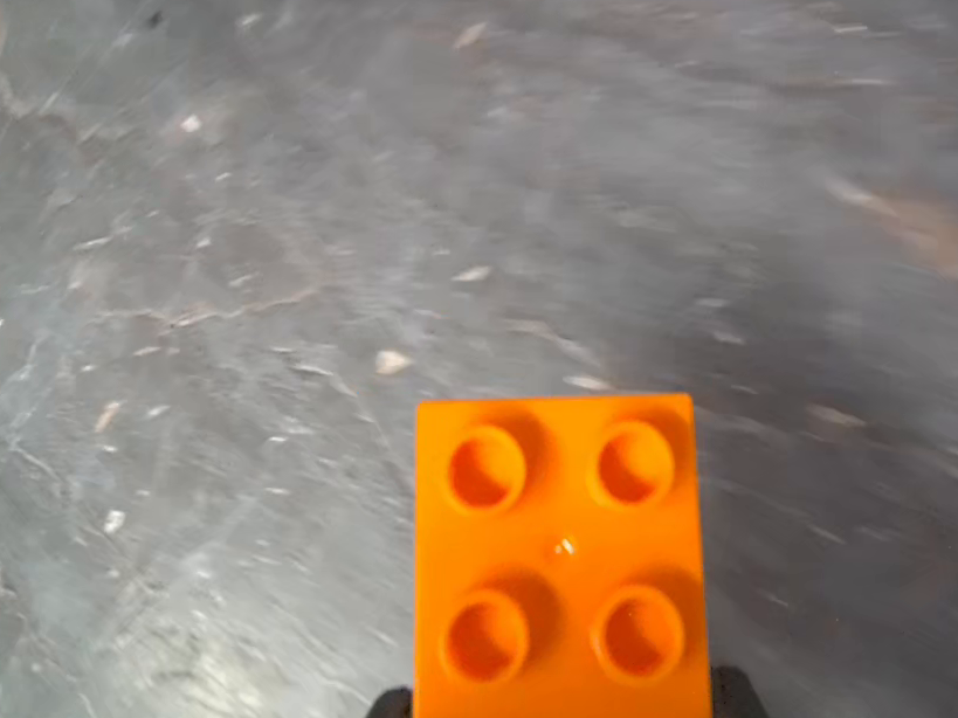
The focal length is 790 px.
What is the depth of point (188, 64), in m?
0.193
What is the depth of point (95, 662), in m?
0.161
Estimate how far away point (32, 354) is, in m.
0.181
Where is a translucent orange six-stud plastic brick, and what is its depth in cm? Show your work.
Position in the image: (558, 525)
Endpoints: (416, 654), (706, 644)
Size in the image = √((706 - 416)² + (654 - 644)²) = 290 px
Actual size ≈ 3.1 cm
Distance = focal length · actual size / size in the image = 790 · 3.1 / 290 = 8.4 cm
